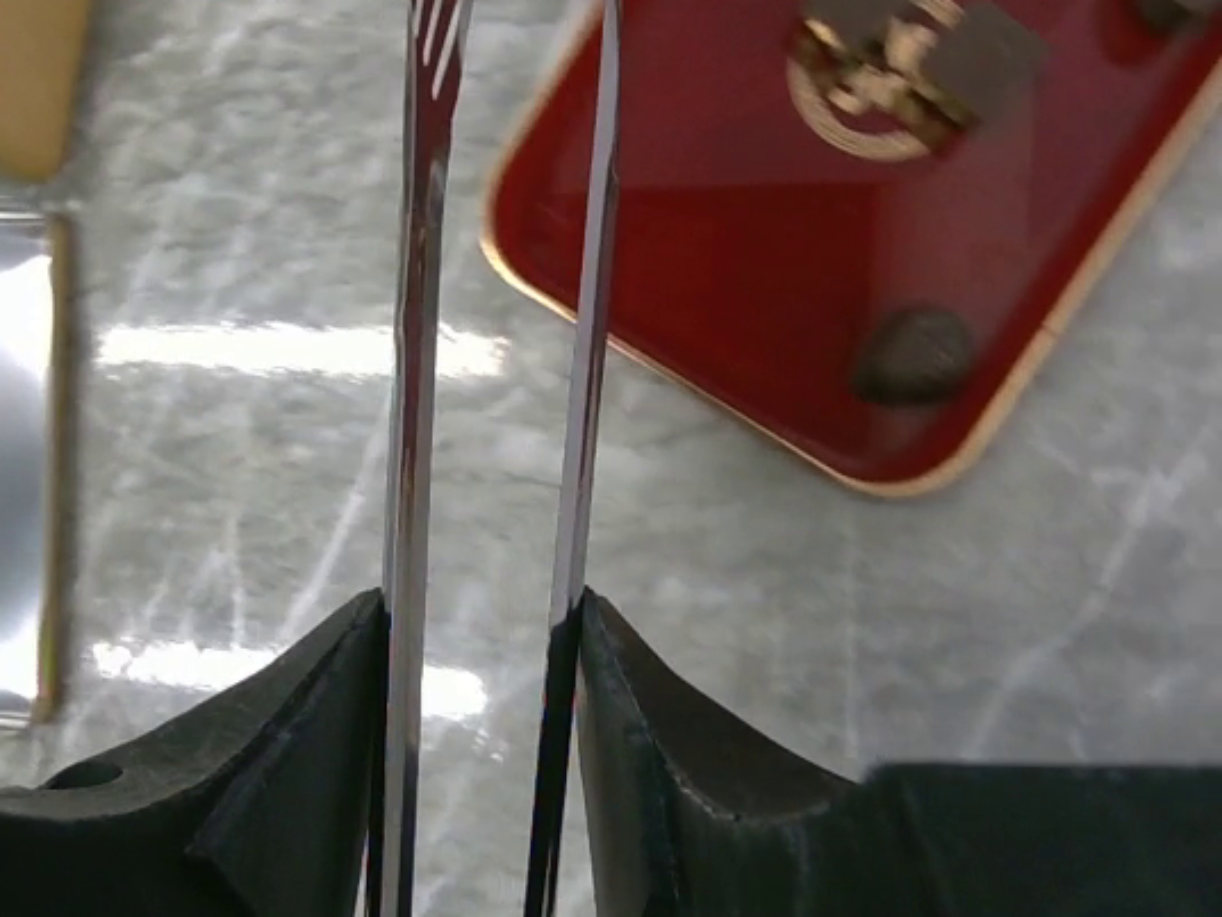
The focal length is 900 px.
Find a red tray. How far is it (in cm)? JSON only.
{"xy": [779, 228], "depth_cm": 28.4}
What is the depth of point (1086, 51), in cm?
26.9
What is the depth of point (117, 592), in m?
0.322
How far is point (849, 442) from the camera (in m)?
0.281
